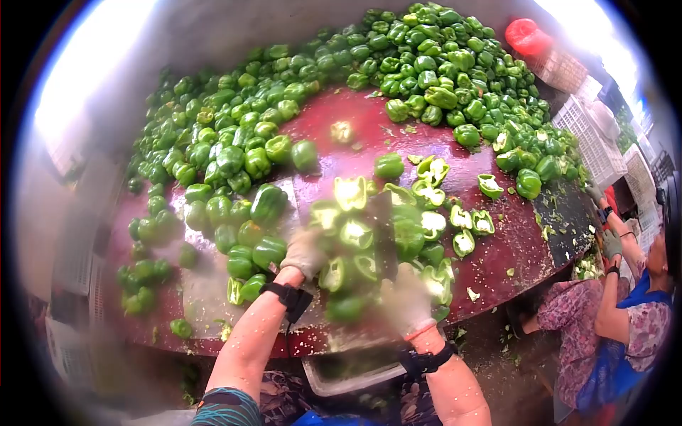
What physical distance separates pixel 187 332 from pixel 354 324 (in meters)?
0.455

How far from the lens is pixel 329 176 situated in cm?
60.4

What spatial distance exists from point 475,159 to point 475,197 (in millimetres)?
162

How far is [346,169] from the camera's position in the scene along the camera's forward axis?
0.606 meters

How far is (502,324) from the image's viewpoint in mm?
675

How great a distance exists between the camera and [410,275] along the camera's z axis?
32.7 centimetres

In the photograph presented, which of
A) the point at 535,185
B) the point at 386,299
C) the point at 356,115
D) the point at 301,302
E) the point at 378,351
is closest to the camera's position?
the point at 386,299

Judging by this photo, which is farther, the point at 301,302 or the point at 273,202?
the point at 273,202

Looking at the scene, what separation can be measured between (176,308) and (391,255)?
618mm

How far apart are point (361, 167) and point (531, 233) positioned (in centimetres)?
57.3

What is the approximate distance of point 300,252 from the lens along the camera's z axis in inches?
15.76

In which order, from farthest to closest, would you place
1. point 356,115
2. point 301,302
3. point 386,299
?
point 356,115
point 301,302
point 386,299

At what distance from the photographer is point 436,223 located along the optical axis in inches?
19.13

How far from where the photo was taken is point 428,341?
0.273 metres

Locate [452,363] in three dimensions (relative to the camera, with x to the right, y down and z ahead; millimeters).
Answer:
(157, 206, 258)

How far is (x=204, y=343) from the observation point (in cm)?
43.2

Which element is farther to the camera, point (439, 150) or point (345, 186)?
point (439, 150)

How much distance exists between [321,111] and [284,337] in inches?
29.15

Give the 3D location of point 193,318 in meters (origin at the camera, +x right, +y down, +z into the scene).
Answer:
(-0.428, 0.251, 0.454)

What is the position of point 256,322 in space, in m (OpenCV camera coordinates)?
(-0.144, 0.150, 0.302)

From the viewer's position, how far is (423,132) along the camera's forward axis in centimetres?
66.5

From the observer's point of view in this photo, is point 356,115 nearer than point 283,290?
No

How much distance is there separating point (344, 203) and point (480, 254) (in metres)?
0.377
